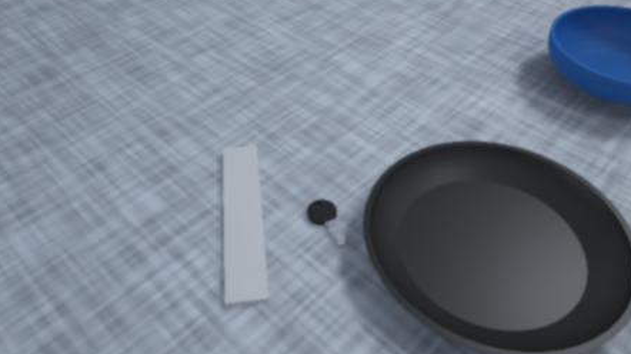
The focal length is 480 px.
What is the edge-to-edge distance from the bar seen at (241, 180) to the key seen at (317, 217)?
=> Approx. 3 cm
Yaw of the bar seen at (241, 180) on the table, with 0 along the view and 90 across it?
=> Approx. 7°
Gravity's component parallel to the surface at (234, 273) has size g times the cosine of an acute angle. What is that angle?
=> Approx. 90°
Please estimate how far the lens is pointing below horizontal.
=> Approx. 46°
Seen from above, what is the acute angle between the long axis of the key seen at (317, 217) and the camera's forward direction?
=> Approx. 16°
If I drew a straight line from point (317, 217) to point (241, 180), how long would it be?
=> Approx. 6 cm
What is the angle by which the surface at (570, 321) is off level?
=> Approx. 28°
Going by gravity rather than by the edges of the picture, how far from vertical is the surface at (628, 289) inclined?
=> Approx. 38°
